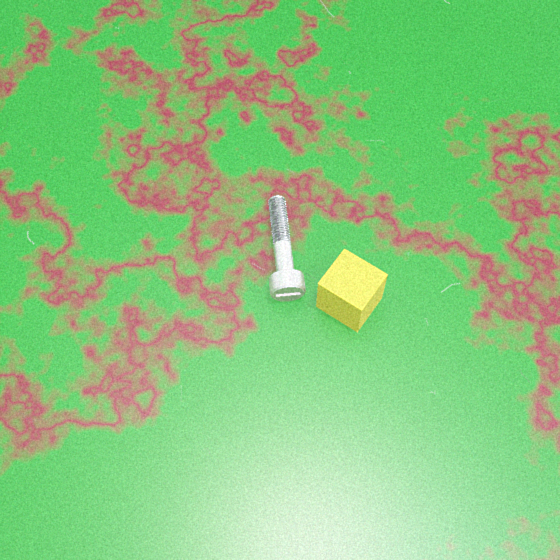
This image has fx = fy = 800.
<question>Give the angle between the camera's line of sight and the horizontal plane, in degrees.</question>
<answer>62</answer>
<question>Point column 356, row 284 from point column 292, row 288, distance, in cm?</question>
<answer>3.4</answer>
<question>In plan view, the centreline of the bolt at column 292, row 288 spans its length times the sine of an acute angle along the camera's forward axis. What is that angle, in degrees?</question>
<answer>84</answer>
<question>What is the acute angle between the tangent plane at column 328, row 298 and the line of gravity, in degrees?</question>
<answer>0</answer>
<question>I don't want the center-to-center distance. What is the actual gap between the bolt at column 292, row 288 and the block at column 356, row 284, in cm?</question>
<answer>0.7</answer>
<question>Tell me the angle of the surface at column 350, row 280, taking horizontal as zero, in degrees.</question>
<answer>0</answer>
